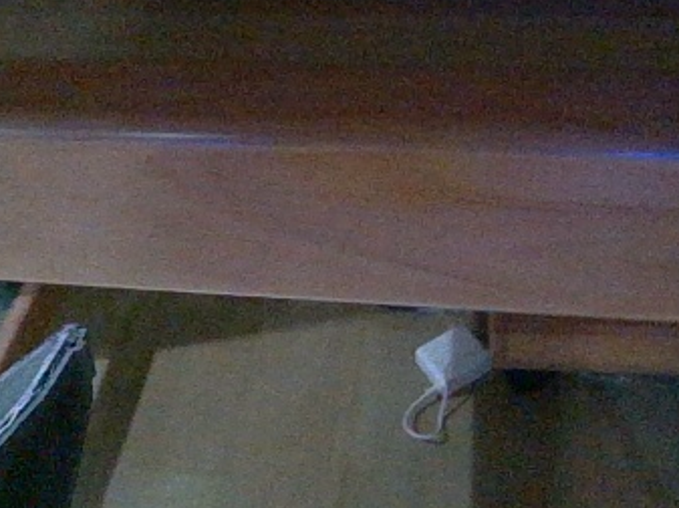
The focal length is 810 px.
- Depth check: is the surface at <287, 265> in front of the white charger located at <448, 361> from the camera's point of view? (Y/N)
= Y.
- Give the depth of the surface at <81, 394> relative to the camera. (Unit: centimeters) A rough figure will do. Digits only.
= 10
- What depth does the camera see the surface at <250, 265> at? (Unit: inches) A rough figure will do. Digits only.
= 6
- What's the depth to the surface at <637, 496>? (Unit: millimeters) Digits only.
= 790
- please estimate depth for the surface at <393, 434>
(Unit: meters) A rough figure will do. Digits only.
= 0.84
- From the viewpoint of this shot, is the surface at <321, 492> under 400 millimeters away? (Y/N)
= N.
